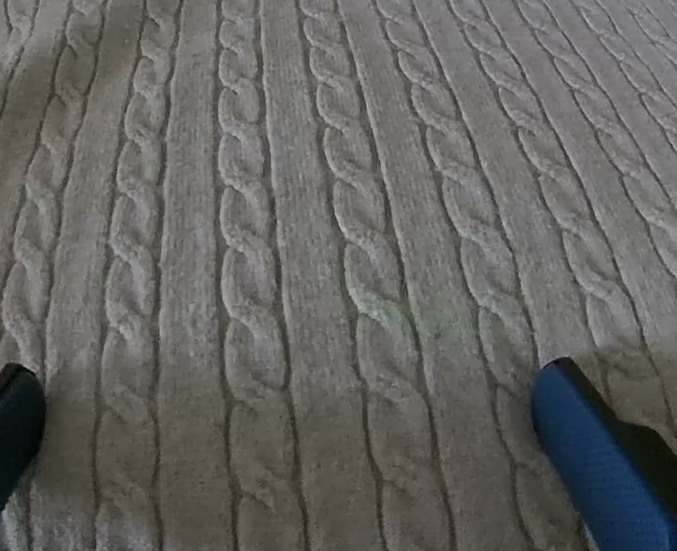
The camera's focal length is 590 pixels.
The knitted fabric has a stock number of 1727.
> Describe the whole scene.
A greyish-beige knitted fabric with rows of twisted cables fills the view. Two blue and black gripper fingers show at the lower left and lower right. The lighting is dim, and there is a faint greenish patch on the fabric near the middle.
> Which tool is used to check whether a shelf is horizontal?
A spirit level
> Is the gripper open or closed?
The gripper is open, with its two fingers far apart.
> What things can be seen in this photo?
Cable-knit fabric and two gripper fingers
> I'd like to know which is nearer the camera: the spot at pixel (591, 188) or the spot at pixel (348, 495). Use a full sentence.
When the spot at pixel (591, 188) and the spot at pixel (348, 495) are compared by distance to the camera, the closer is the spot at pixel (348, 495).
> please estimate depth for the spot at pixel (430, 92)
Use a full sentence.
The spot at pixel (430, 92) sits 16.2 cm from the camera.
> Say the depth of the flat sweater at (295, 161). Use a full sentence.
Looking through the camera, the flat sweater at (295, 161) is about 14.4 cm away.
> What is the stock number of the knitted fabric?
1727
